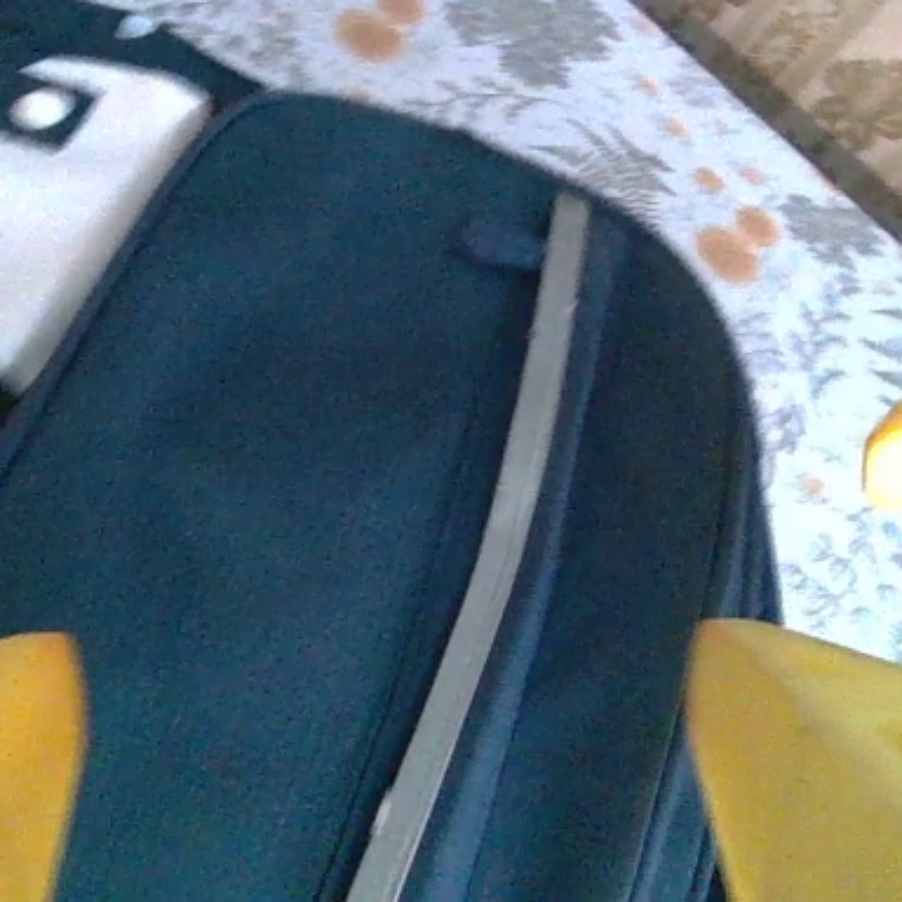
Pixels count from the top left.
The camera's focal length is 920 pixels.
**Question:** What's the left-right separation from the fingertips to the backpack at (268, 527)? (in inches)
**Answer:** Around 1.0 inches to the left.

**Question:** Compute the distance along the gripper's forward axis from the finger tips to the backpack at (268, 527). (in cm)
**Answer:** About 10.4 centimetres along the axis.

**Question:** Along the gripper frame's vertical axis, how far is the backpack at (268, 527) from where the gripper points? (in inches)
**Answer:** It's 2.4 inches down.

